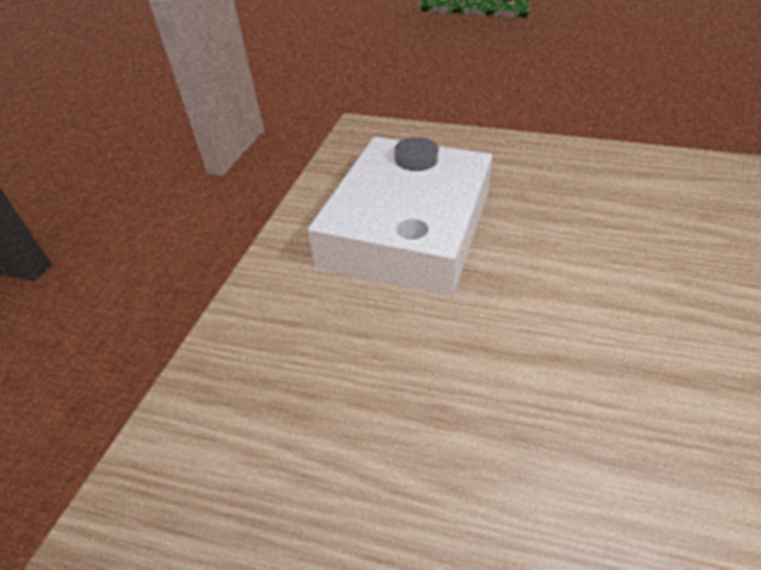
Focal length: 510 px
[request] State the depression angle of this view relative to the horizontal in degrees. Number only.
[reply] 46
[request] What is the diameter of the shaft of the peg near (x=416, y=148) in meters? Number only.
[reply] 0.051
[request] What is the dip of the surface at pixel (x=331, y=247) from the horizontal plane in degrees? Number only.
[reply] 90
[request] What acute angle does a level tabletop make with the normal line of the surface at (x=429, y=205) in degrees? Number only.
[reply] 90
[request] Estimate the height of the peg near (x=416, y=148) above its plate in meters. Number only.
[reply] 0.015
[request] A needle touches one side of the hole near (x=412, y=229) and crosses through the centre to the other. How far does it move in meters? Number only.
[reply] 0.032
